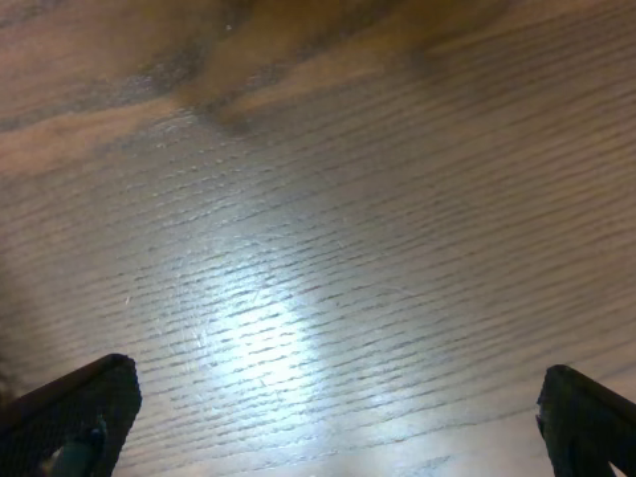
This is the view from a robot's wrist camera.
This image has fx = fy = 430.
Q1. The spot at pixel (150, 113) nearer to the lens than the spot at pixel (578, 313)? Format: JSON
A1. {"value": true}

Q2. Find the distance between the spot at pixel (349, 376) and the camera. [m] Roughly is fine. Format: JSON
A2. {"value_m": 0.19}

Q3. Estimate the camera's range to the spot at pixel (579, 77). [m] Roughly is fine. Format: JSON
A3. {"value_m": 0.15}

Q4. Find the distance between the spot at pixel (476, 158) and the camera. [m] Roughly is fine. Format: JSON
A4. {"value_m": 0.16}

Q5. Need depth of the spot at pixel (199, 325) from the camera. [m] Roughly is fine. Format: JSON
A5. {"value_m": 0.18}

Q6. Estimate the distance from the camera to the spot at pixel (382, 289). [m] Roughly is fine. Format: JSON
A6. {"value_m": 0.18}

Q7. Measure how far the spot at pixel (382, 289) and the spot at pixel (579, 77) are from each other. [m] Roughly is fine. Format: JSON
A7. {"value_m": 0.11}

